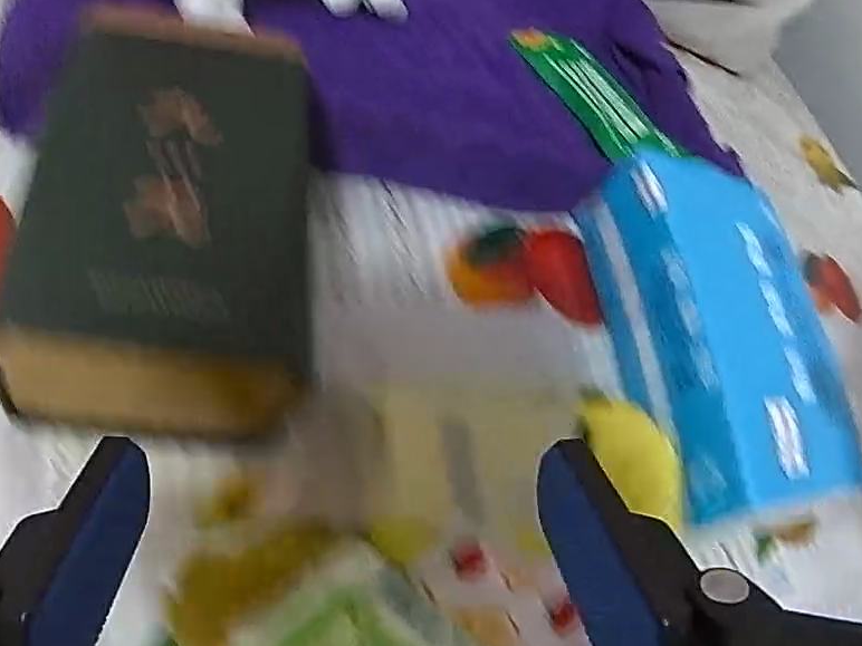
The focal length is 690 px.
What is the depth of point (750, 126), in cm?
45.1
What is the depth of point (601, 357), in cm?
27.3
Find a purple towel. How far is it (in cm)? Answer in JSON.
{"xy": [469, 88], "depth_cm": 33.2}
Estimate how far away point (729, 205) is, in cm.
26.0
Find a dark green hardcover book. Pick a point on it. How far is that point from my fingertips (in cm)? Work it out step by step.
Where the fingertips would meet: at (343, 451), depth ≈ 13.1 cm
Dark green hardcover book: at (153, 305), depth ≈ 15.3 cm
Ahead = object depth - fingertip depth = 15.3 - 13.1 = 2.2 cm
Right of the fingertips ≈ -4.3 cm
Down from the fingertips ≈ -2.7 cm
Straight-line distance = √(ahead² + right² + down²) = √(2.2² + (-4.3)² + (-2.7)²) = 5.5 cm
